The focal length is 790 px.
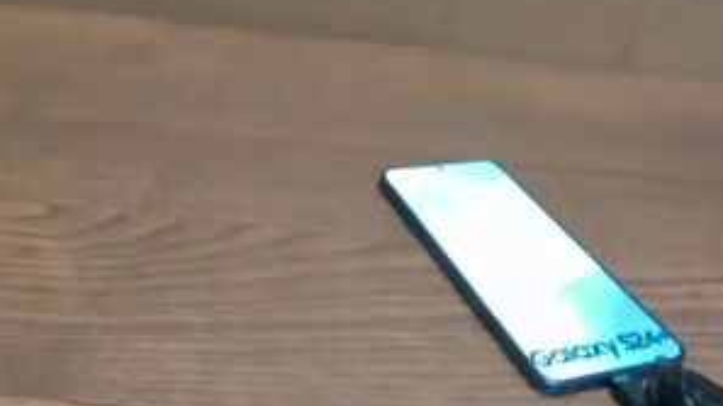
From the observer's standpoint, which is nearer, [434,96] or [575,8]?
[434,96]

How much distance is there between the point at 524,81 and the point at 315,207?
25.0 centimetres

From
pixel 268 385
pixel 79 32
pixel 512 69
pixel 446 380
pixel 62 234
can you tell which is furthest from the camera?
pixel 512 69

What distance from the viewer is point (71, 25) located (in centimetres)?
55.7

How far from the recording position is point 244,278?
0.368 meters

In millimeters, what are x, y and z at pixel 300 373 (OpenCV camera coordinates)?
(-26, 69, 329)

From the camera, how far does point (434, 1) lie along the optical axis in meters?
0.619

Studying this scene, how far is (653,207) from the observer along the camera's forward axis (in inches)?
19.25

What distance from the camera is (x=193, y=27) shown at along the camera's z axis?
588 millimetres

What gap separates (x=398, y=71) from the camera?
582 mm

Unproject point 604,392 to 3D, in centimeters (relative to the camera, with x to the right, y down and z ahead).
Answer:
(9.8, 7.7, 35.7)

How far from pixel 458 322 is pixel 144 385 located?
14.5cm

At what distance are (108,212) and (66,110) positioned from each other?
10.8cm

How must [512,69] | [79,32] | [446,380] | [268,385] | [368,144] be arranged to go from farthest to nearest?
[512,69] > [79,32] > [368,144] > [446,380] > [268,385]

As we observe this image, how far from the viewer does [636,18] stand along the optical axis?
2.116 ft

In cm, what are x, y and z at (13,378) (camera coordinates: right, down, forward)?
(-13.5, 6.9, 29.5)

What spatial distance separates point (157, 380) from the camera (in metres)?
0.310

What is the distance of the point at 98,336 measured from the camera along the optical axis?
0.320 m

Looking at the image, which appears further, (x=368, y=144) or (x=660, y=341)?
(x=368, y=144)

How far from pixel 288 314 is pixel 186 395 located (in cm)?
6.4

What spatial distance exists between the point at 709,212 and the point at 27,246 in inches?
14.91

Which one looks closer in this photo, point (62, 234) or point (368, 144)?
point (62, 234)

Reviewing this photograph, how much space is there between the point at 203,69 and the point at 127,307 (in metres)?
0.238
